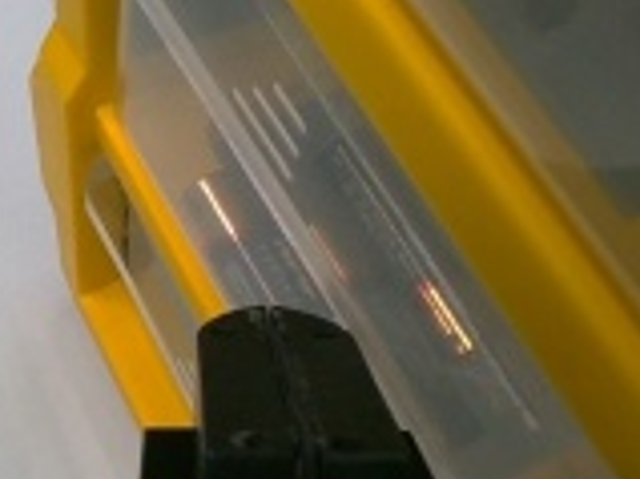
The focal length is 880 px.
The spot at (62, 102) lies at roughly 182 millimetres from the camera.
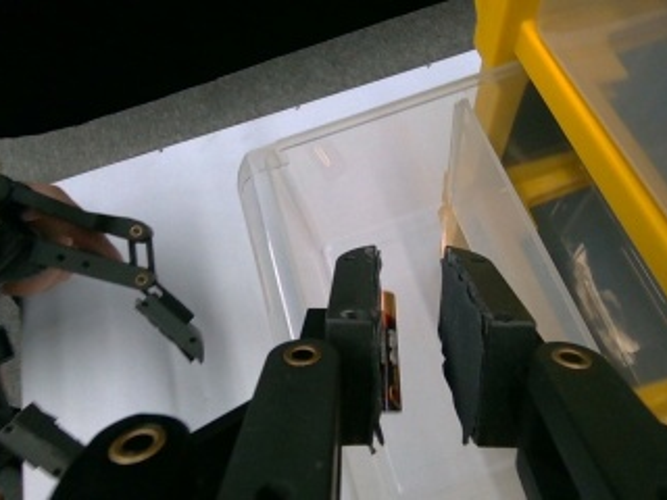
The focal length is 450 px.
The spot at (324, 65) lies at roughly 1206 millimetres from the camera.
